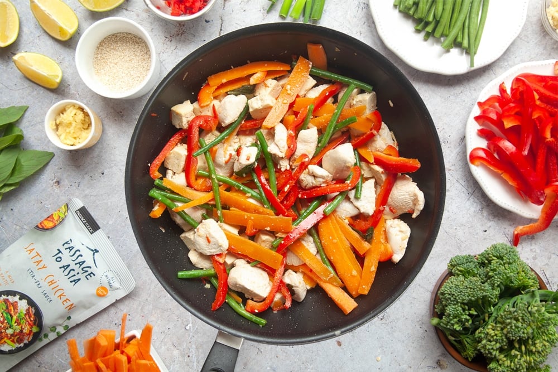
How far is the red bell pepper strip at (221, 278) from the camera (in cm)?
86.8
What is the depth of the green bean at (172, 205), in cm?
86.3
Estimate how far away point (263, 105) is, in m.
0.867
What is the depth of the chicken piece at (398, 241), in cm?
86.9
